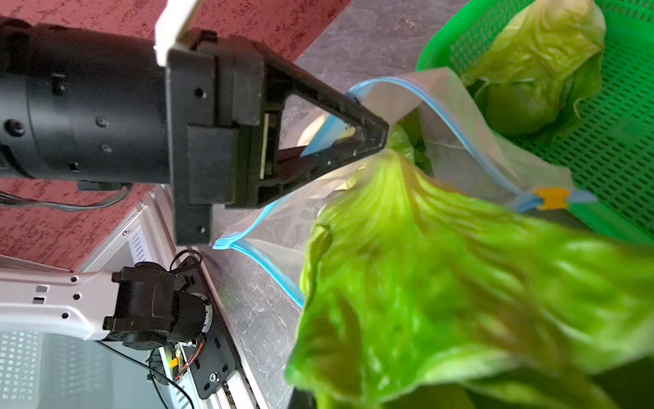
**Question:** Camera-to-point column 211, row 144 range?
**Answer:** 0.10 metres.

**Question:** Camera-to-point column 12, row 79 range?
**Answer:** 0.10 metres.

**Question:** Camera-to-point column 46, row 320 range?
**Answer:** 0.29 metres.

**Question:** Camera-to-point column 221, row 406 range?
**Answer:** 0.41 metres.

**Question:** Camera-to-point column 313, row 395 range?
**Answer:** 0.08 metres.

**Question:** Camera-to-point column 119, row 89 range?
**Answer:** 0.11 metres.

